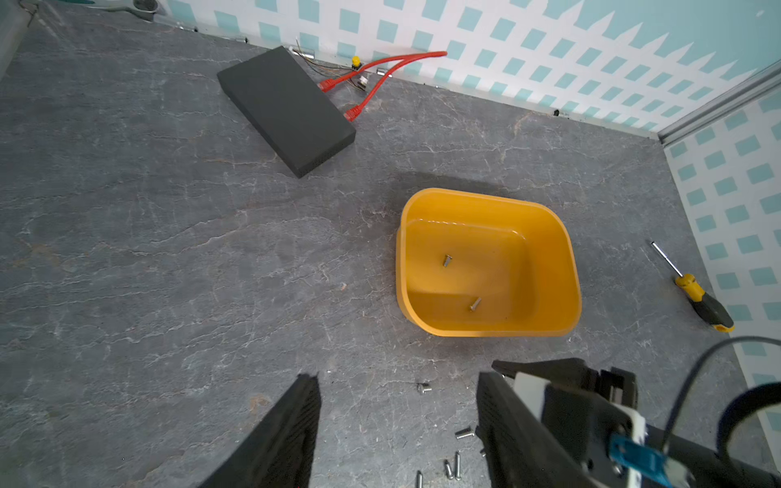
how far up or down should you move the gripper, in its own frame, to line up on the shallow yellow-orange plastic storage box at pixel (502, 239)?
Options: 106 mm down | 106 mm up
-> 106 mm down
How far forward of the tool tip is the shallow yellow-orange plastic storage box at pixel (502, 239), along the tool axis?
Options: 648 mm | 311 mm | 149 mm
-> 311 mm
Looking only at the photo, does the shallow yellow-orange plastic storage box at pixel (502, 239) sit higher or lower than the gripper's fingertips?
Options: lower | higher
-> higher
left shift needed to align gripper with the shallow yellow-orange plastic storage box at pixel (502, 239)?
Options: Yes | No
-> No
